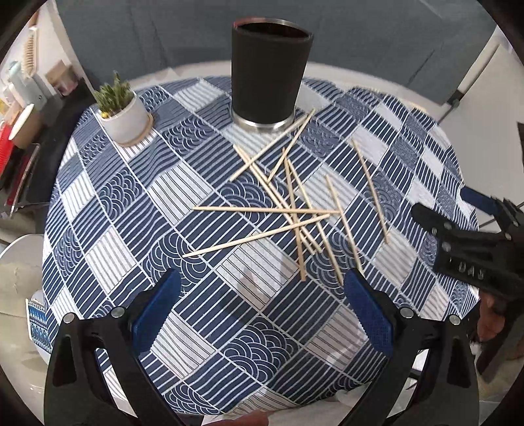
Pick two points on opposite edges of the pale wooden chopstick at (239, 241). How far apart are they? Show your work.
Actual span ≈ 19.9 cm
Edge pixels: (182, 257), (329, 216)
Span in the image = √((329 − 182)² + (257 − 216)²) = 153 px
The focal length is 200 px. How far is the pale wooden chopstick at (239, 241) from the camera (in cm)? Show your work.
Distance from the camera = focal length × actual span ÷ span in the image = 200 × 19.9 ÷ 153 = 26.0 cm
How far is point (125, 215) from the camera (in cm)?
24.2
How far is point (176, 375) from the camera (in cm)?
17.8
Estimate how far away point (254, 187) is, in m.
0.272
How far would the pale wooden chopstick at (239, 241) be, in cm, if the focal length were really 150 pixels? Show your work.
Distance from the camera = focal length × actual span ÷ span in the image = 150 × 19.9 ÷ 153 = 19.5 cm
